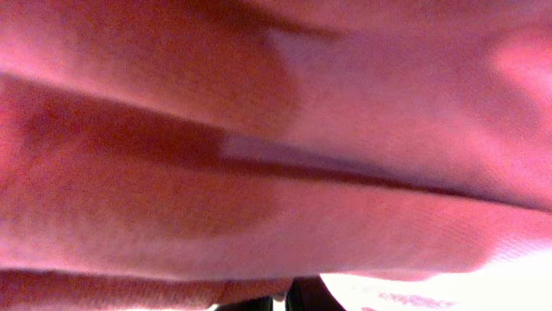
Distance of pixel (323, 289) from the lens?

61 mm.

